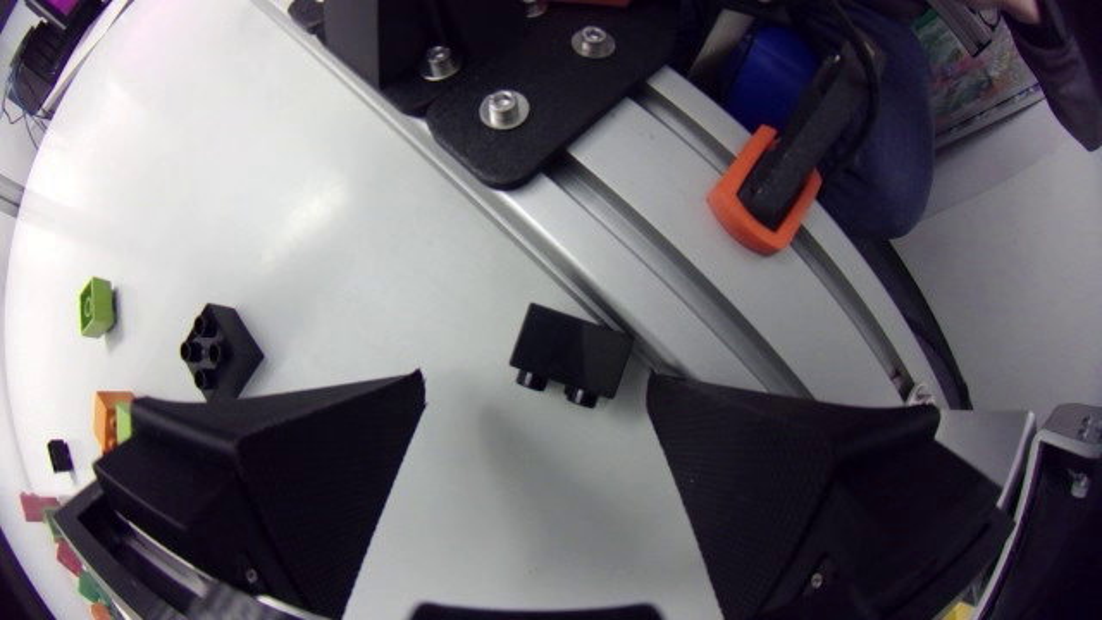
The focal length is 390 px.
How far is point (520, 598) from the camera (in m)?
0.120
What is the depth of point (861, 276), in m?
0.101
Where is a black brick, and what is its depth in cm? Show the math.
Location: (572, 359)
Edge pixels: (516, 341), (621, 375)
Span in the image = sqrt((621 - 516)^2 + (375 - 341)^2) = 110 px
Actual span: about 3.2 cm
Depth = focal length * actual span / span in the image = 390 * 3.2 / 110 = 11.3 cm
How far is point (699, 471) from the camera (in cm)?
7.3
